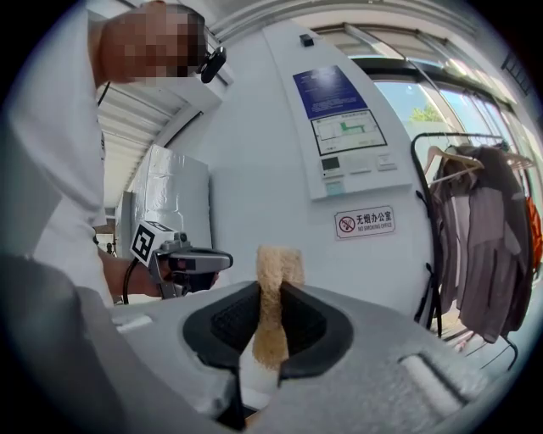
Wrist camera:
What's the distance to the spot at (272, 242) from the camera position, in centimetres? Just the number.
60.1
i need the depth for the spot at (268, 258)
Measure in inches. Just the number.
4.1
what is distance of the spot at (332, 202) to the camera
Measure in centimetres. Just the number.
51.0
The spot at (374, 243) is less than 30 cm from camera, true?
no
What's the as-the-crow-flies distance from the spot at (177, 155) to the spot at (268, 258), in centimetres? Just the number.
78.2
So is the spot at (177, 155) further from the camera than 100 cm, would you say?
no
